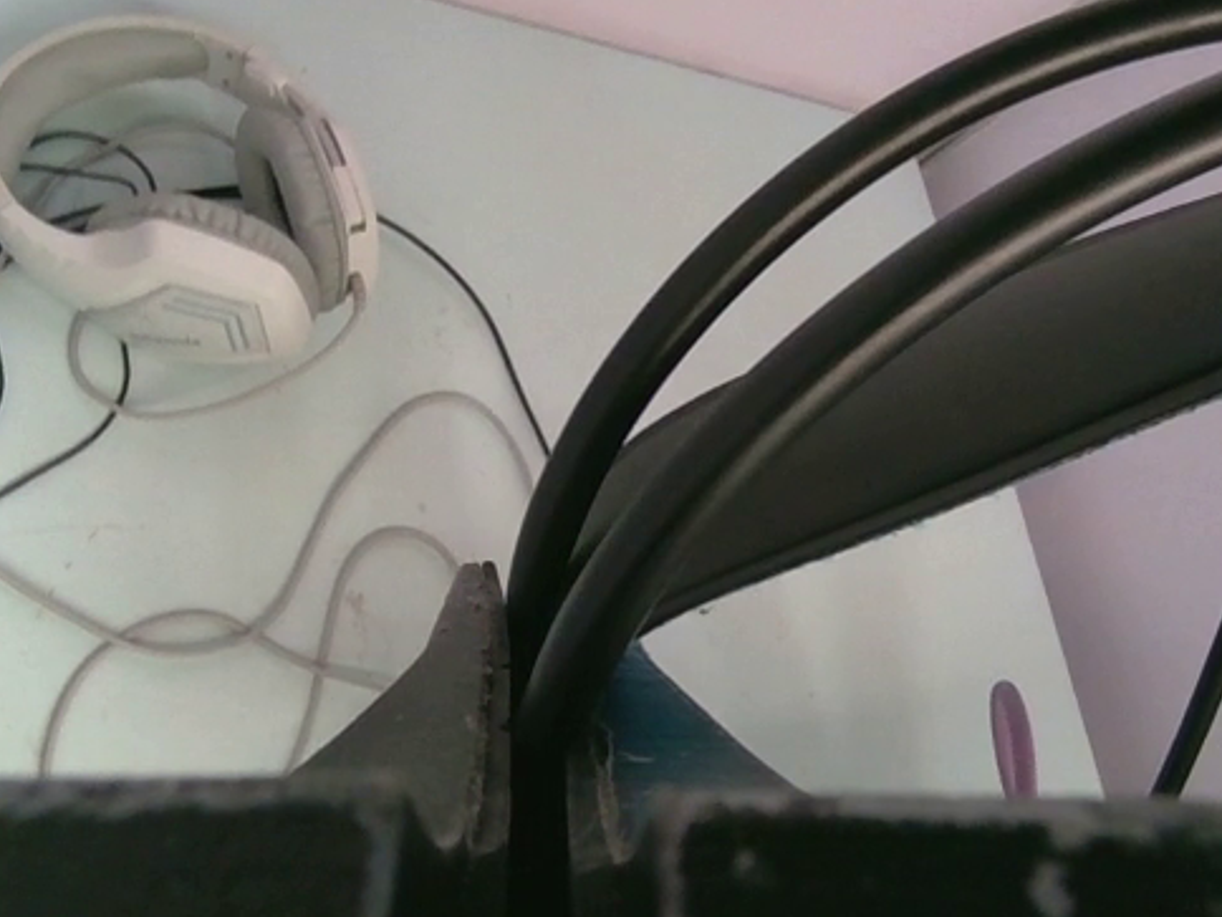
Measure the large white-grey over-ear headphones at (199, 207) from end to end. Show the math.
True span: about 20.4 cm
Edge pixels: (11, 61), (330, 309)
Span in pixels = sqrt((330 - 11)^2 + (309 - 61)^2) = 404 px
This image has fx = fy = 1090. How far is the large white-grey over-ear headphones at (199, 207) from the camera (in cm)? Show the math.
Depth = focal length * true span / span in pixels = 1090 * 20.4 / 404 = 55.0 cm
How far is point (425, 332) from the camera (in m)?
0.676
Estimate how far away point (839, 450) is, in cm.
10.2
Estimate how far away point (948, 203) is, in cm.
105.4
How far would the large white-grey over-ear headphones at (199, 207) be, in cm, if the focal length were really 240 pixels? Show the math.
Depth = focal length * true span / span in pixels = 240 * 20.4 / 404 = 12.1 cm
